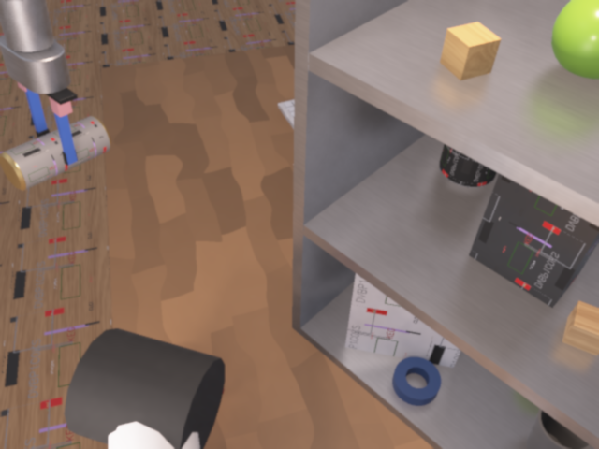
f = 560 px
delta depth the point at column 342, row 295 vs the block at pixel column 469, row 50?
A. 285 mm
B. 425 mm
Answer: B
How far is the can at pixel column 49, row 154 from the block at pixel column 469, row 50?
A. 528 mm
B. 2230 mm
C. 4583 mm
D. 1085 mm
Answer: A
What's the camera's distance to the point at column 594, row 214?
A. 384 mm
B. 239 mm
C. 149 mm
D. 617 mm
Answer: A
The can at pixel column 49, row 154: more than 2000 mm from the lens or not?
A. No
B. Yes
Answer: A
For this image, determine the depth of the point at column 548, row 422.
A. 718 mm
B. 458 mm
Answer: A
What's the z-distance of the point at column 344, row 351 from the camera?
A. 1605 mm
B. 814 mm
Answer: B
Between the point at column 536, row 244 and the point at column 70, row 270, what's closest to the camera?
A. the point at column 70, row 270
B. the point at column 536, row 244
Answer: B
